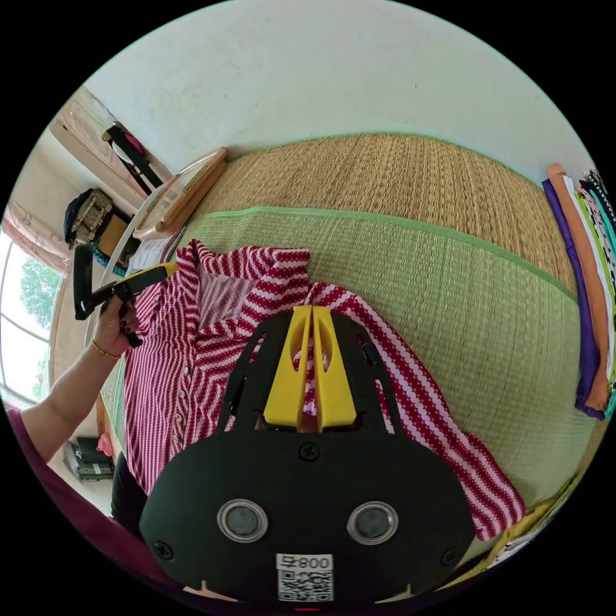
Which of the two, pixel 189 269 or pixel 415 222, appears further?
pixel 189 269

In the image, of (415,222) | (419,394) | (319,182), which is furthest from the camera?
(319,182)

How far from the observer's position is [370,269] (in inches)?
7.83

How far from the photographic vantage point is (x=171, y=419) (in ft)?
0.751

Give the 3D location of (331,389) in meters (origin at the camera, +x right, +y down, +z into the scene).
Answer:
(0.008, 0.031, 0.070)

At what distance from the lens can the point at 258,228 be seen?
0.278m

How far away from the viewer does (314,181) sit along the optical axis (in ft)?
0.906

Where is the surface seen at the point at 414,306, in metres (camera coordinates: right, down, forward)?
(0.110, -0.007, 0.172)

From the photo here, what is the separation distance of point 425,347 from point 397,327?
0.036 m

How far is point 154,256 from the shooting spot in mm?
409

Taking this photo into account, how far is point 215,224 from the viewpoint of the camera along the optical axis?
0.338 meters

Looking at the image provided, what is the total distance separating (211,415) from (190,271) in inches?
9.79

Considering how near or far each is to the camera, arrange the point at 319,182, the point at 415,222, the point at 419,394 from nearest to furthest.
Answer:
1. the point at 419,394
2. the point at 415,222
3. the point at 319,182

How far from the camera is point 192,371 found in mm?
233

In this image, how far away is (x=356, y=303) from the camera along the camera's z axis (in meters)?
0.182

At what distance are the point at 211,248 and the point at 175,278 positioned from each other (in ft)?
0.340

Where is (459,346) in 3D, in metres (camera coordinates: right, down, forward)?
(0.152, 0.034, 0.146)

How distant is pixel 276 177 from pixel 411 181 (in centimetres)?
26.4

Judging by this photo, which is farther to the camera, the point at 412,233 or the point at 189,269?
the point at 189,269

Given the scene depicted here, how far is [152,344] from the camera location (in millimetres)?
301

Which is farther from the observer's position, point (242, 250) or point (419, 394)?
point (242, 250)

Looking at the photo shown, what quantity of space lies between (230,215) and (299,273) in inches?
9.89

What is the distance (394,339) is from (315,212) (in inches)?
8.36
